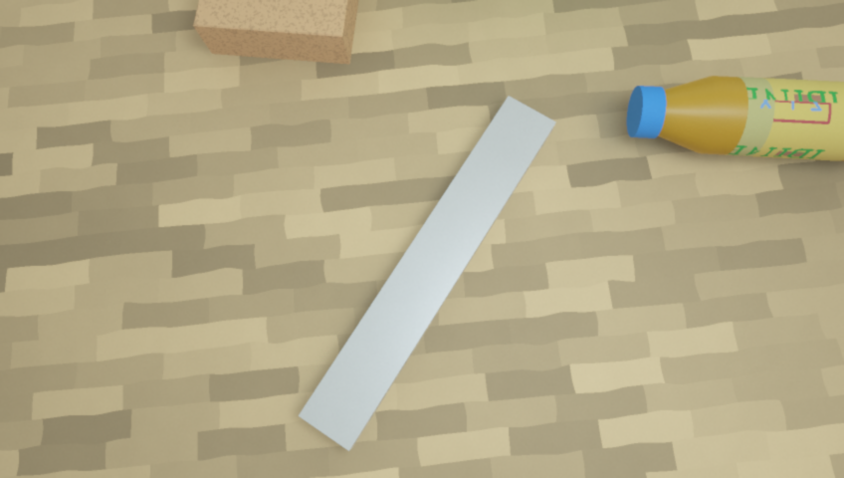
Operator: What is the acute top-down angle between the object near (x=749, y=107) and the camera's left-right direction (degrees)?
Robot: 4 deg
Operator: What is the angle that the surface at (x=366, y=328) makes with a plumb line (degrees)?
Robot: 90 deg
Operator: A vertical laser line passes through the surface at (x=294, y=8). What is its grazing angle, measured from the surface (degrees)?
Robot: 90 deg
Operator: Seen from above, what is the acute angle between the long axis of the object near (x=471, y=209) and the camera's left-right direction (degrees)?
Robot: 57 deg
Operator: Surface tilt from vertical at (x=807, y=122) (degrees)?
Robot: 59 deg
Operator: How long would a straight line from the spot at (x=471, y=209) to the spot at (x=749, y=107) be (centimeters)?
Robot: 16.3 centimetres
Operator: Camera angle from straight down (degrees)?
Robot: 14 deg
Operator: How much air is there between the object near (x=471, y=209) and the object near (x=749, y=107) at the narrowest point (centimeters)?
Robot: 4.4 centimetres
